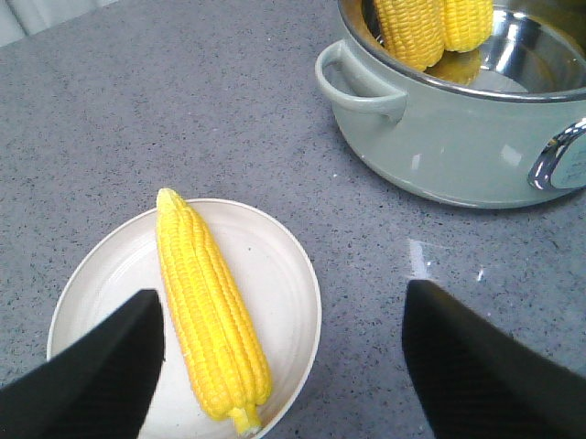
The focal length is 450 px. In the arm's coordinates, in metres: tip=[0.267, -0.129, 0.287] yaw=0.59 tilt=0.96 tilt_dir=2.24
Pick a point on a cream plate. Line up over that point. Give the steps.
Cream plate: at (271, 267)
Going straight down, the gripper lands at: (313, 421)
Offset right in the picture ≈ -0.029 m
Offset up in the picture ≈ 0.109 m
Picture right, in the arm's axes = (cos(yaw), sin(yaw)) = (cos(0.59), sin(0.59)) = (0.831, 0.556)
Picture up, in the arm's axes = (-sin(yaw), cos(yaw)) = (-0.556, 0.831)
Move = offset right * picture right + offset up * picture up = -0.029 * (0.831, 0.556) + 0.109 * (-0.556, 0.831) = (-0.085, 0.074) m
Target = tip + move = (0.267, -0.129) + (-0.085, 0.074) = (0.182, -0.055) m
Distance to move = sqrt((-0.085)^2 + 0.074^2) = 0.113 m
Already lined up (within 0.02 m)? 0.113 >= 0.02, so no
